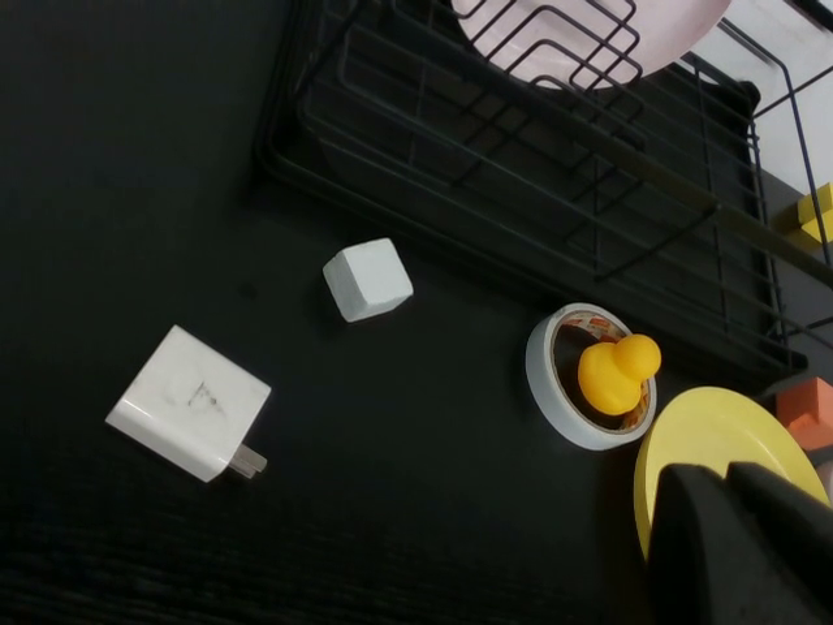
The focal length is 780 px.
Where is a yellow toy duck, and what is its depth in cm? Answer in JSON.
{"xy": [614, 370], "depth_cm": 48.7}
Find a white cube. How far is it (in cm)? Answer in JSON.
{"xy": [366, 276], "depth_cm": 42.6}
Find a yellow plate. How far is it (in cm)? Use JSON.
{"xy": [712, 429], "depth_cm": 55.2}
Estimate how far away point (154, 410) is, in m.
0.34
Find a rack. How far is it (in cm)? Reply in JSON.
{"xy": [603, 189], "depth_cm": 60.1}
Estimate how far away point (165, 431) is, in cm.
33.8
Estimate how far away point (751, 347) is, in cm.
60.4
